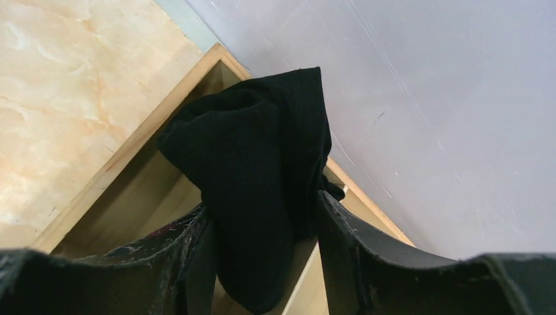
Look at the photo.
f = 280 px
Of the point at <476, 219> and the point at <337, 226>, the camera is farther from the point at <476, 219>.
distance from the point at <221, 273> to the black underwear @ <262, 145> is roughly 0.067 meters
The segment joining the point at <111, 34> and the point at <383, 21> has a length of 0.145 meters.
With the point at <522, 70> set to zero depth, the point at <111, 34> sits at 0.035 meters.
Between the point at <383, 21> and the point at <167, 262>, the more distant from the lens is the point at <383, 21>.
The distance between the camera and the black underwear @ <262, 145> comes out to 0.117 meters.
